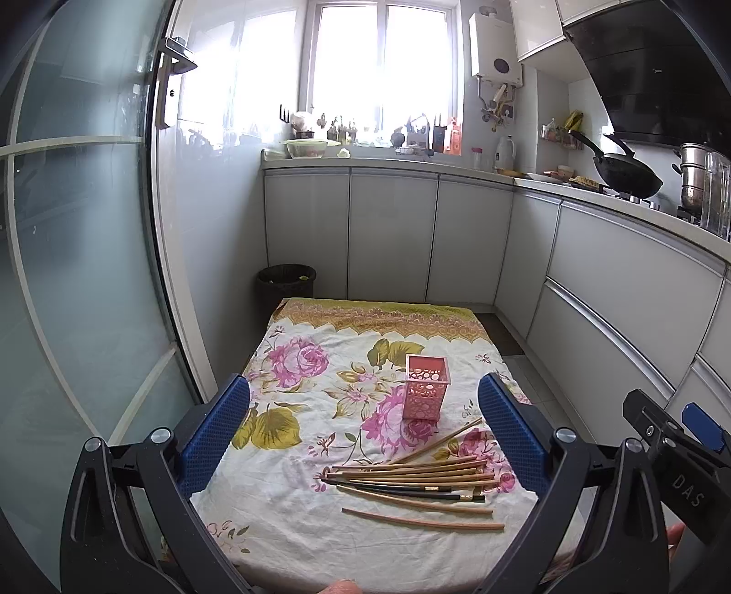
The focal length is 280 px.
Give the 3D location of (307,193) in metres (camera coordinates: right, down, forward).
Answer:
(-0.268, -0.484, 1.216)

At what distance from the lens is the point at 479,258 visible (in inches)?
53.87

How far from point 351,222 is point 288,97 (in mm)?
966

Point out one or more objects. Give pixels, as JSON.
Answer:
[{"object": "dark waste bin", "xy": [286, 283]}, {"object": "window", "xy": [382, 69]}, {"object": "frosted glass door", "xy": [82, 256]}]

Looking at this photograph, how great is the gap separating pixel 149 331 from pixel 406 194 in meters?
1.152

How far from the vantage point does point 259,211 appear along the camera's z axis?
46.28 inches

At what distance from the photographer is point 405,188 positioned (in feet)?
3.980

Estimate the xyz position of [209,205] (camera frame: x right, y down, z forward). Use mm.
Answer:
(-471, -281, 724)

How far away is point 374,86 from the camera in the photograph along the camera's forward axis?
1532 millimetres

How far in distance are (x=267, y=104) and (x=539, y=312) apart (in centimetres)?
155.5

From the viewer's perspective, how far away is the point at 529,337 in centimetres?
110.6

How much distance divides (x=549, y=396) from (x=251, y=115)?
1.675m

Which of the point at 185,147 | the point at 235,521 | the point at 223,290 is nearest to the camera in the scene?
the point at 235,521

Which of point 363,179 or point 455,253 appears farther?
point 455,253

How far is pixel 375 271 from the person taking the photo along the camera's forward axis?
1.391 m

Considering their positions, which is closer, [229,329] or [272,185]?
[229,329]

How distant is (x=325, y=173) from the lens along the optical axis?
117.9cm

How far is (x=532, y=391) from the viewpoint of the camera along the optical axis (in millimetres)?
962
